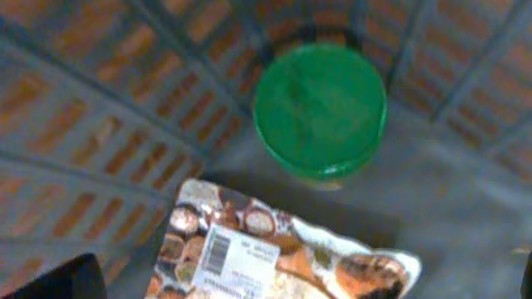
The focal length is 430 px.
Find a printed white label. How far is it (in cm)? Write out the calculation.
Location: (235, 273)
Edges: (202, 255), (273, 281)
Apparent size = sqrt((273 - 202)^2 + (281 - 255)^2) = 76 px
Real size: about 4.8 cm
Depth = focal length * real size / apparent size = 430 * 4.8 / 76 = 27.2 cm
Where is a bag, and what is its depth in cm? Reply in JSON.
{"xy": [273, 289], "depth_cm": 25.1}
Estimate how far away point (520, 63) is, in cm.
17.3
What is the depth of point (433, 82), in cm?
23.1
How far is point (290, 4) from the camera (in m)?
0.214
